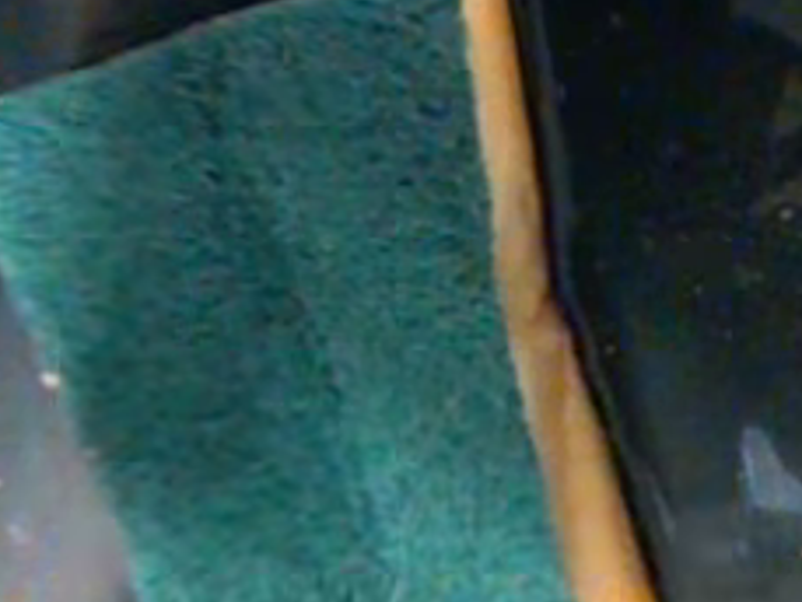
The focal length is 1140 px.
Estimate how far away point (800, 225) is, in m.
0.14
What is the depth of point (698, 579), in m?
0.15
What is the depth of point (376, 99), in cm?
10.7
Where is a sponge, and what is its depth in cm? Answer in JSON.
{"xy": [260, 201], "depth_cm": 11.2}
